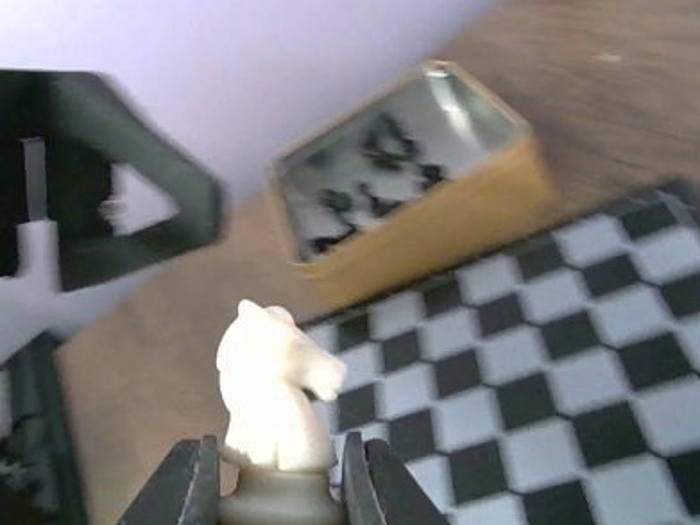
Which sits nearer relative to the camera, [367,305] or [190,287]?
[367,305]

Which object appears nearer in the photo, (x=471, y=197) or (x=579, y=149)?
(x=471, y=197)

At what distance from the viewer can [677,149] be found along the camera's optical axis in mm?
473

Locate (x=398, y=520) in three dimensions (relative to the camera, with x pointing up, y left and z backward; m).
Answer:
(-0.024, -0.004, -0.068)

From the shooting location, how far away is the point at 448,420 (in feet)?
1.258

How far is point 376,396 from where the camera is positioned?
41.9cm

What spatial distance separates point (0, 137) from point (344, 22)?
2.080 ft

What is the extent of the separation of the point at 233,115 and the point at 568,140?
36.5 cm

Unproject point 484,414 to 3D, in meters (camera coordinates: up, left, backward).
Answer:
(-0.078, -0.068, -0.375)

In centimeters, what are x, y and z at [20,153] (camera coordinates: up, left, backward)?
(3.3, 10.1, -20.3)

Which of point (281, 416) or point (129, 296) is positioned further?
point (129, 296)

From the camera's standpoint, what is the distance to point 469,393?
0.390 meters

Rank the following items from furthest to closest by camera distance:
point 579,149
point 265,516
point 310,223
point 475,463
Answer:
1. point 310,223
2. point 579,149
3. point 475,463
4. point 265,516

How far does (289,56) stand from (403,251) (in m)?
0.366

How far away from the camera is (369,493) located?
0.074 m

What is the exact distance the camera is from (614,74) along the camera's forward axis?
565 mm

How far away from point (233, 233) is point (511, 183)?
30.1 cm

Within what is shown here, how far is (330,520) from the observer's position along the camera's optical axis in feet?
0.273

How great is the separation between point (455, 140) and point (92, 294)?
422 millimetres

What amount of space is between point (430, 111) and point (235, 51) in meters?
0.233

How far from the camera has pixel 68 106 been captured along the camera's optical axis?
18.5 centimetres

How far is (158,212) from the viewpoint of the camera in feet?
2.436

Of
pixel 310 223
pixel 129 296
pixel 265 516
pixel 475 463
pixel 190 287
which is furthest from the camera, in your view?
pixel 129 296
